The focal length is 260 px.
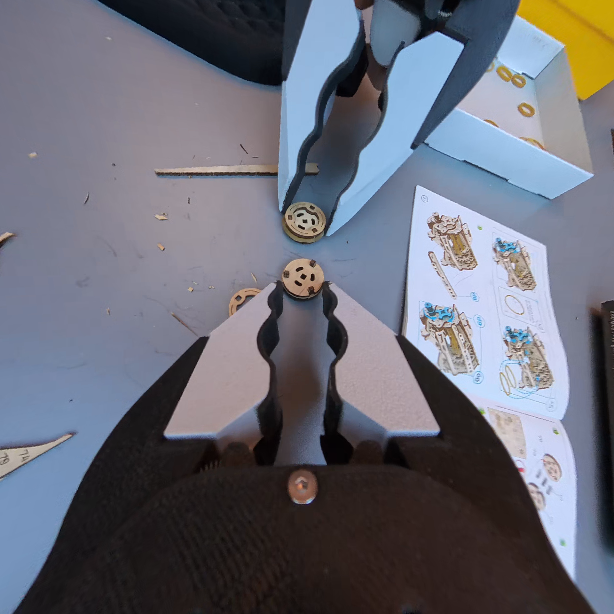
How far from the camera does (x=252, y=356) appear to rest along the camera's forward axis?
3.37 inches

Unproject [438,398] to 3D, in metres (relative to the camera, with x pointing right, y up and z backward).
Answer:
(0.037, -0.026, -0.072)

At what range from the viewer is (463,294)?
193 mm

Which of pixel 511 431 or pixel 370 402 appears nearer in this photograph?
pixel 370 402

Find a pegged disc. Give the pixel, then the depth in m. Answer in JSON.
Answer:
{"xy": [303, 278], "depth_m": 0.156}

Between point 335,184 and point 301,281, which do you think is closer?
point 301,281

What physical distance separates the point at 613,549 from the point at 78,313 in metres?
0.361

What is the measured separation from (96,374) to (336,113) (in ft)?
0.789

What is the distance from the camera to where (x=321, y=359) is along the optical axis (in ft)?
0.500

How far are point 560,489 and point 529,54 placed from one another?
0.437 m

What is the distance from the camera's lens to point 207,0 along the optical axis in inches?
6.84

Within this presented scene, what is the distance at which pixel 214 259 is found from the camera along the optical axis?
14.9 centimetres

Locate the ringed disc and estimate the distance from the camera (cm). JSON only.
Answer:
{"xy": [304, 224], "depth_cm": 16.5}

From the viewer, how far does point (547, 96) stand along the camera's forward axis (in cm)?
29.2

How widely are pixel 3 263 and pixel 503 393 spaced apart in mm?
296

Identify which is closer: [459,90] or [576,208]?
[459,90]

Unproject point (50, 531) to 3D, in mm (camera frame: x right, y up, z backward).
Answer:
(-102, -89, -102)

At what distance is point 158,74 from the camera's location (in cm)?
17.1

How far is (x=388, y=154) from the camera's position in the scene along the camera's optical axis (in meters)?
0.133

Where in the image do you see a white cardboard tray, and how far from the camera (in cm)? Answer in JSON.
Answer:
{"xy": [505, 159], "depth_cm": 22.9}
